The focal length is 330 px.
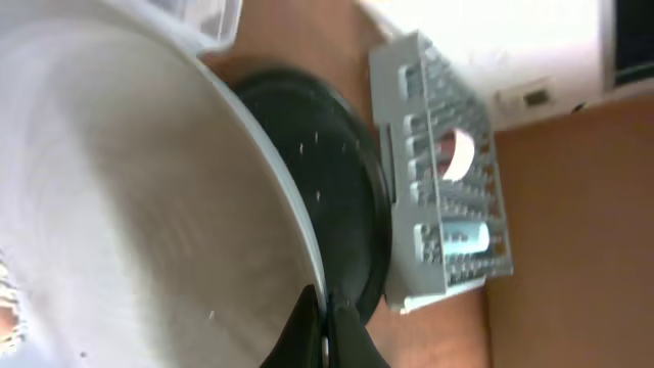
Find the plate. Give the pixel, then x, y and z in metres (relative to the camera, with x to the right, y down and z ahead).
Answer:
(123, 184), at (-0.081, 0.000, 0.130)

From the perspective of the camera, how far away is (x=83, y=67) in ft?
0.373

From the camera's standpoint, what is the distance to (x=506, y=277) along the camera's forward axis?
953 mm

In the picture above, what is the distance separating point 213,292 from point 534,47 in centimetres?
89.8

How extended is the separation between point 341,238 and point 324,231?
4.1cm

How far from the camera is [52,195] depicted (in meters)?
0.128

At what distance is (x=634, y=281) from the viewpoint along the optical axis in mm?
774

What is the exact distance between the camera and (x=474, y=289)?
0.913 meters

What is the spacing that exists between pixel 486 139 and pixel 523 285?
0.423m

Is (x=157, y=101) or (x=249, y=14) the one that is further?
(x=249, y=14)

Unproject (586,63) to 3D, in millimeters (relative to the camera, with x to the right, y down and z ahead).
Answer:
(633, -297, 806)

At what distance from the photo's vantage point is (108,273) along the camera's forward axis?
134 millimetres

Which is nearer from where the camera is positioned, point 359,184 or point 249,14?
point 249,14

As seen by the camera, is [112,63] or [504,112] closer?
[112,63]

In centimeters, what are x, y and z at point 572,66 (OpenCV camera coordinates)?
(61.1, -29.4, 82.0)

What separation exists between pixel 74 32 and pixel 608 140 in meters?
1.170

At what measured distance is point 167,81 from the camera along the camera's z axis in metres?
0.113

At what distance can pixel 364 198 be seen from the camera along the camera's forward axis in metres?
0.547
